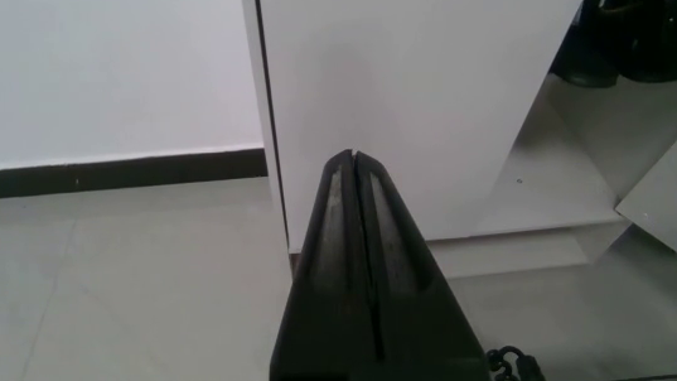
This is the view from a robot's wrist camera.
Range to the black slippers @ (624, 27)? 0.316 m
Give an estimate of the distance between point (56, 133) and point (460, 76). 0.528 m
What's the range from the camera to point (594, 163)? 0.523 m
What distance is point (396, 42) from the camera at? 0.271 m
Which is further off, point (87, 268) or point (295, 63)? point (87, 268)
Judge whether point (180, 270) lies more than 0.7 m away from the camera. no
